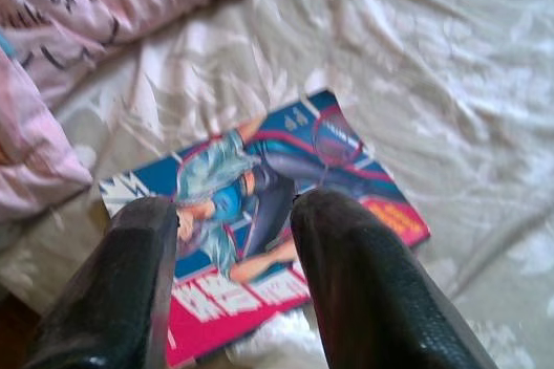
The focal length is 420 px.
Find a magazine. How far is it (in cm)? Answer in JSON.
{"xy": [232, 185], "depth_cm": 33.0}
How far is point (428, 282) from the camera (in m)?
0.062
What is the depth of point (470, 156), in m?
0.348
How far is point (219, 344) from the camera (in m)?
0.280
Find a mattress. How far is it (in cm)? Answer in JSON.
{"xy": [435, 34], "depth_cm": 41.4}
